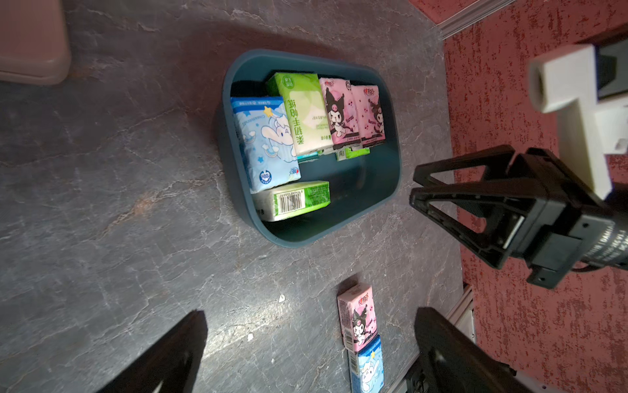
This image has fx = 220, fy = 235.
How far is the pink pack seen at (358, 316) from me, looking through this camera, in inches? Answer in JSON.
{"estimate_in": 12.1}
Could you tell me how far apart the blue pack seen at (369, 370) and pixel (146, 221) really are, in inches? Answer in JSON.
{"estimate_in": 13.2}
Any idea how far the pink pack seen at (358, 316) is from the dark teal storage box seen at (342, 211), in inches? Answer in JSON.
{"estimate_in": 5.8}
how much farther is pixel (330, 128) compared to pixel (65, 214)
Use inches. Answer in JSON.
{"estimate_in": 3.6}
